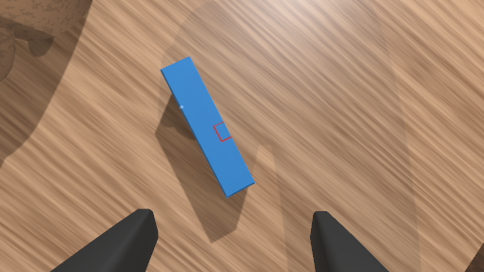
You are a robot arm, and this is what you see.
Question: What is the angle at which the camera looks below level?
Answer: Approx. 84°.

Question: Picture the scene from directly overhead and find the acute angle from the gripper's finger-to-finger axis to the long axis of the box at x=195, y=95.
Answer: Approx. 62°.

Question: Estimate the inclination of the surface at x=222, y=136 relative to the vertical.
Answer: Approx. 89°.

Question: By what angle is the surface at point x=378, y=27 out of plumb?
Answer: Approx. 90°.

